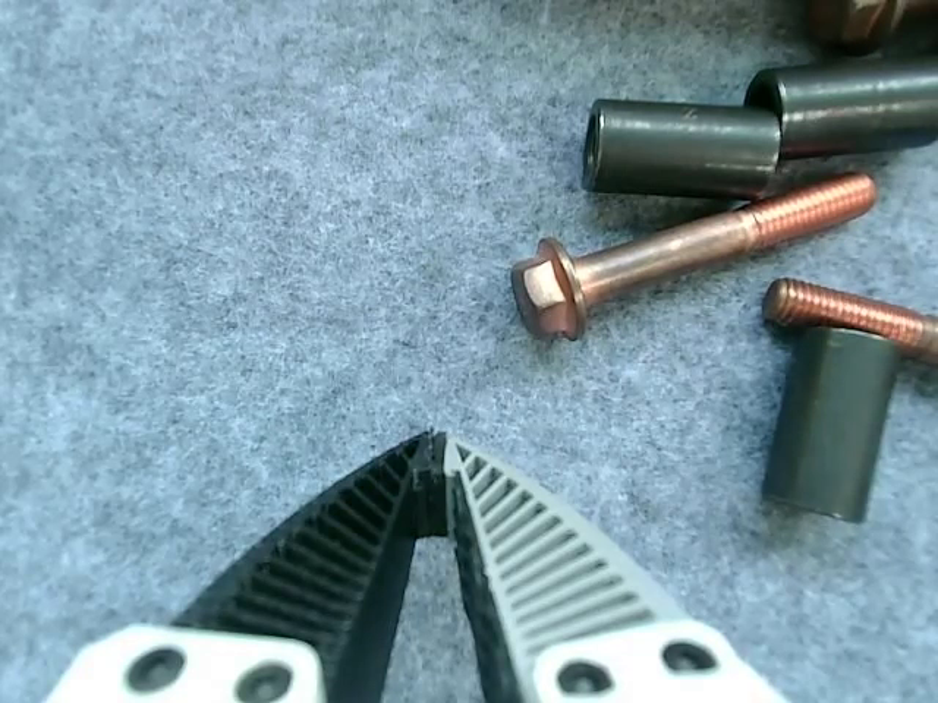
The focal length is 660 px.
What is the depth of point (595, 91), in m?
0.14
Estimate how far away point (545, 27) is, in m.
0.14
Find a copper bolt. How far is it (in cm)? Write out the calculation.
Position in the image: (691, 257)
Edge pixels: (516, 298), (823, 232)
Apparent size = √((823 − 516)² + (298 − 232)²) = 314 px
Real size ≈ 6.5 cm
Distance = focal length × real size / apparent size = 660 × 6.5 / 314 = 13.7 cm
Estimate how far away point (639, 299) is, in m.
0.13
